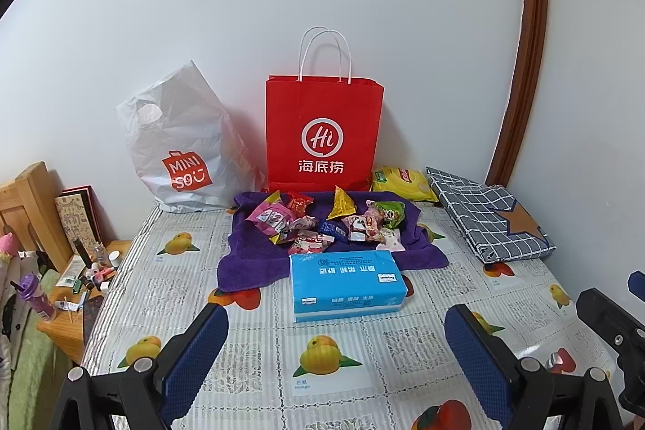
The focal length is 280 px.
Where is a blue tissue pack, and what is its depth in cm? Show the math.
Position in the image: (335, 285)
Endpoints: (292, 288), (403, 279)
Apparent span = √((403 − 292)² + (288 − 279)²) = 111 px
Physical span ≈ 15.3 cm
Distance = focal length × physical span / apparent span = 280 × 15.3 / 111 = 38.6 cm
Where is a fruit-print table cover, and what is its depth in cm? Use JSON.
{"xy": [384, 417], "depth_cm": 26.7}
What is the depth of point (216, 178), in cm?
51.4
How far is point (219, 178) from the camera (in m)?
0.516
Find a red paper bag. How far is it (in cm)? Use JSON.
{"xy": [322, 123], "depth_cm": 52.1}
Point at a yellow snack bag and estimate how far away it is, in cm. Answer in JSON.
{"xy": [407, 183], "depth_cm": 66.8}
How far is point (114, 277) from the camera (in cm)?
38.1
